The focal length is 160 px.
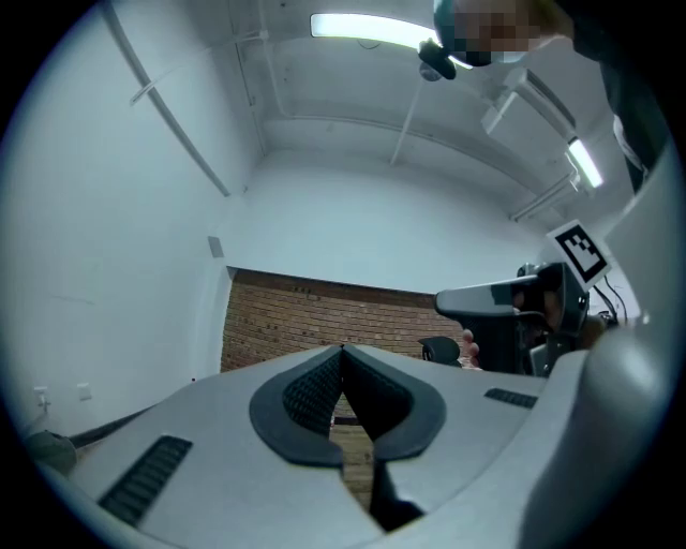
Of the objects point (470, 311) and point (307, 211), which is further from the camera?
point (307, 211)

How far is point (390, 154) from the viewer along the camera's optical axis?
1.631 metres

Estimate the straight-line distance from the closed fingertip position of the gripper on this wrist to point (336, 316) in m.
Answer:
1.386

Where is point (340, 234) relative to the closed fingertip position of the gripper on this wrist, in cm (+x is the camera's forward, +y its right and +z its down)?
(137.0, -0.6, -42.1)

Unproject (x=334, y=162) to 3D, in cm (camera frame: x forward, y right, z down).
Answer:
(167.6, -6.0, -130.3)

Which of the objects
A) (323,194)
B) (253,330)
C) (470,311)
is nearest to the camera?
(470,311)

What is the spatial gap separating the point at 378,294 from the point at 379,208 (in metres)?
0.868

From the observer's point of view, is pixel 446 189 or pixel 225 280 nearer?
pixel 225 280

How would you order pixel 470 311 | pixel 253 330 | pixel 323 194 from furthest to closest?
pixel 323 194 → pixel 253 330 → pixel 470 311

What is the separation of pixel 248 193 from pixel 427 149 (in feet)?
6.824

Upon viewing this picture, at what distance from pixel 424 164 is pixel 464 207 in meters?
0.734

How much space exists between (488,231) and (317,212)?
6.970ft

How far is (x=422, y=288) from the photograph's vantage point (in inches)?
55.60

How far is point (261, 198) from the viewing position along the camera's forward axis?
5.007ft

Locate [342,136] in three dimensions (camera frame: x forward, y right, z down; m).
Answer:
(1.491, 0.027, -1.533)

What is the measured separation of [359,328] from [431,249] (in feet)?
3.481

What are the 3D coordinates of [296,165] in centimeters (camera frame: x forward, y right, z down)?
(164.3, -50.7, -125.6)

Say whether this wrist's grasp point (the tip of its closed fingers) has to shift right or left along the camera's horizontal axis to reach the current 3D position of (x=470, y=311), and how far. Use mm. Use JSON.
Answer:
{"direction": "right", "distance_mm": 105}

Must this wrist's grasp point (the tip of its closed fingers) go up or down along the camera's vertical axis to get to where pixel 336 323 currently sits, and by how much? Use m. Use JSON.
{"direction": "down", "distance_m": 0.401}

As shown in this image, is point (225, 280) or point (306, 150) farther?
point (306, 150)

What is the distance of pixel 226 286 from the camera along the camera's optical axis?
1.402 m

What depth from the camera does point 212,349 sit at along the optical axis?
120.9cm

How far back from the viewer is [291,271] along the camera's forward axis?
1383mm

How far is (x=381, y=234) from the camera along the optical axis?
1503 mm

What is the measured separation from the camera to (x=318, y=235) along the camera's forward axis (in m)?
1.466

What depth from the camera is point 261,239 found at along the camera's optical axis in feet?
4.697

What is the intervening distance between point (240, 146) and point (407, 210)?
185.8 centimetres
